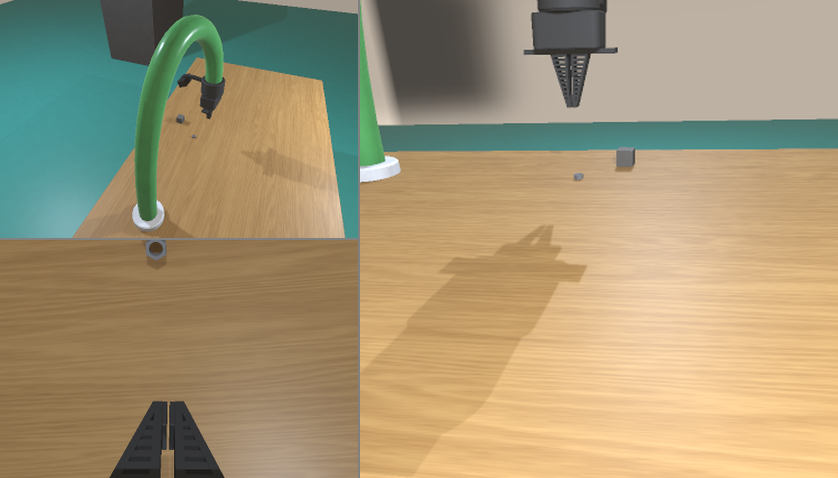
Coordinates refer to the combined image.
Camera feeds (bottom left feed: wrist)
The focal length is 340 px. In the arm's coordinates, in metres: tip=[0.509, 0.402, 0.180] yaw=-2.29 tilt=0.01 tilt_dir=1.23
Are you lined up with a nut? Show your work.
Nut: at (153, 255)
Going straight down, the gripper lands at: (171, 314)
Error right in the image ≈ -0.012 m
Error up in the image ≈ 0.044 m
Image right, in the arm's axes = (cos(yaw), sin(yaw)) = (cos(-2.29), sin(-2.29)) = (-0.659, -0.752)
Image up, in the arm's axes = (-sin(yaw), cos(yaw)) = (0.752, -0.659)
Move = error right × image right + error up × image up = -0.012 × (-0.659, -0.752) + 0.044 × (0.752, -0.659) = (0.041, -0.020) m
Target = tip + move = (0.509, 0.402) + (0.041, -0.020) = (0.550, 0.382) m
Distance to move = √(0.041² + (-0.020)²) = 0.046 m
Lined up (within 0.02 m)? 0.046 ≥ 0.02, so no
